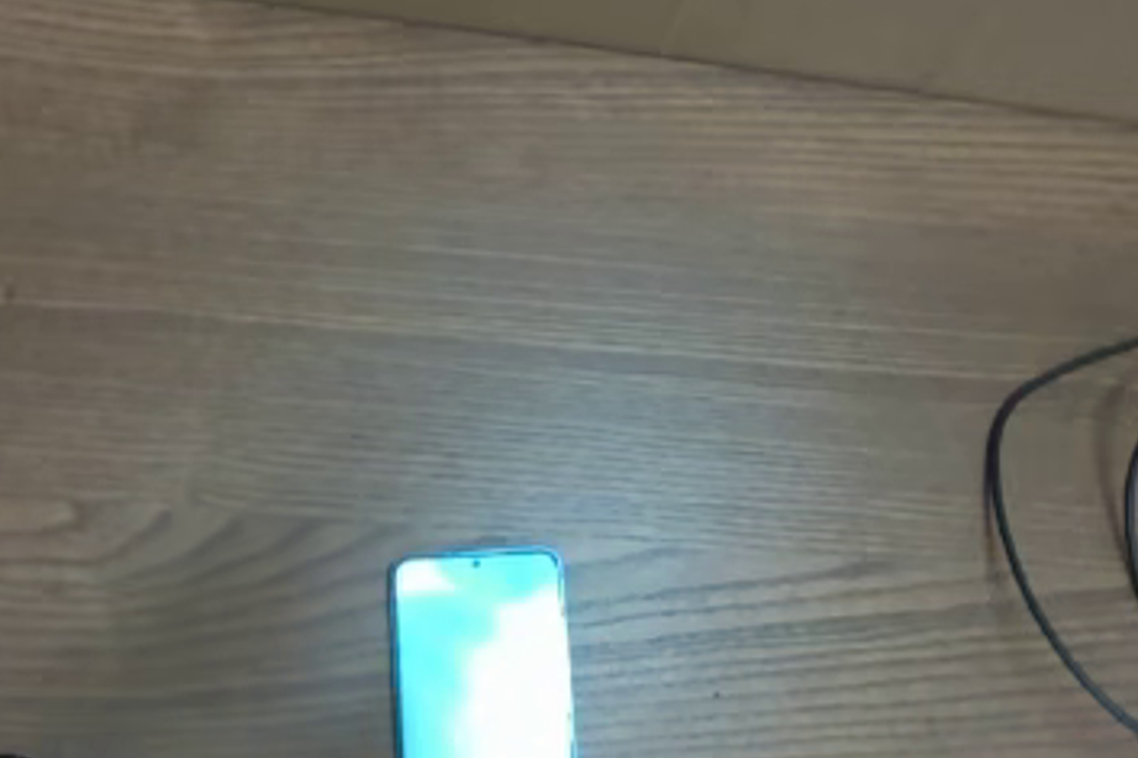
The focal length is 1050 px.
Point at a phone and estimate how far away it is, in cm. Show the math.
Location: (481, 649)
Endpoints: (397, 747), (571, 737)
Size in the image = sqrt((571 - 397)^2 + (747 - 737)^2) = 174 px
Physical size: about 7.5 cm
Depth = focal length * physical size / size in the image = 1050 * 7.5 / 174 = 45.3 cm
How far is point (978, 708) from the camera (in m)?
0.50
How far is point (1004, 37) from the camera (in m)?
0.53
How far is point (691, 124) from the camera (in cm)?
54.5
